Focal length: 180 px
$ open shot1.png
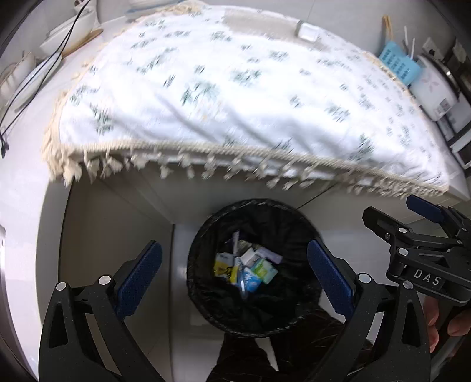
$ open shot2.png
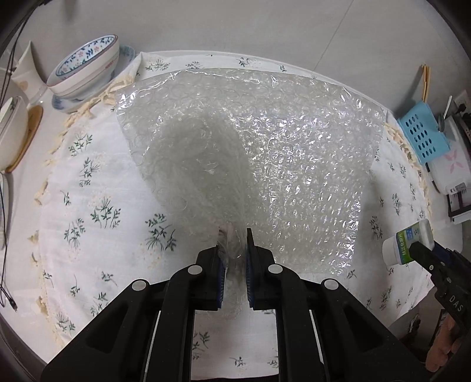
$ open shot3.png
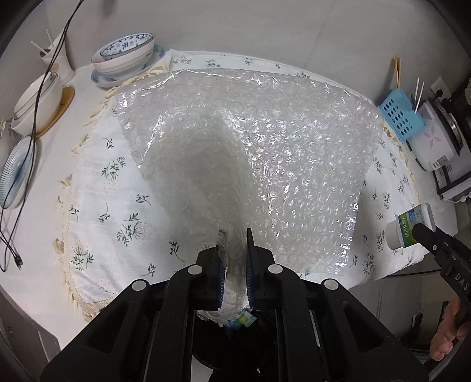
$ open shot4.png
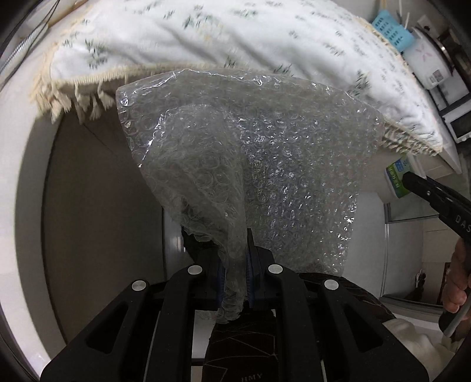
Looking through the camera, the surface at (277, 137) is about 12.4 centimeters away.
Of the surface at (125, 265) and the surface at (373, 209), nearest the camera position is the surface at (125, 265).
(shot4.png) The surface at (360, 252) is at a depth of 103.3 centimeters.
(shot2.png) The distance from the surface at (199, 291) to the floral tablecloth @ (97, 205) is 19.2 centimeters.
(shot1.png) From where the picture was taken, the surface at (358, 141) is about 16.5 centimeters away.
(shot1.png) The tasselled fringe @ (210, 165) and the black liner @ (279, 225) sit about 26.7 centimeters from each other.
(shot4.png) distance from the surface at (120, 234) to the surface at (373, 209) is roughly 154.9 centimeters
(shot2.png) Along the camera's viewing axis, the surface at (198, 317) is 16.2 centimeters out.
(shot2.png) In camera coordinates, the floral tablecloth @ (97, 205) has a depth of 17.9 centimeters.
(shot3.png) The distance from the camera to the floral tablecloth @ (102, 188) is 22.1 centimeters.
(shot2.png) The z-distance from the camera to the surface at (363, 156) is 13.4 centimeters.
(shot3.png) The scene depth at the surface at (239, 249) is 12.1 centimeters.
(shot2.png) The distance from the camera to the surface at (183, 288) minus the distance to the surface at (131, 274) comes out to -10.0 centimeters.
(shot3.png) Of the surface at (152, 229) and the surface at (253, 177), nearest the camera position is the surface at (253, 177).
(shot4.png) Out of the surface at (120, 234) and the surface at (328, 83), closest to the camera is the surface at (328, 83).
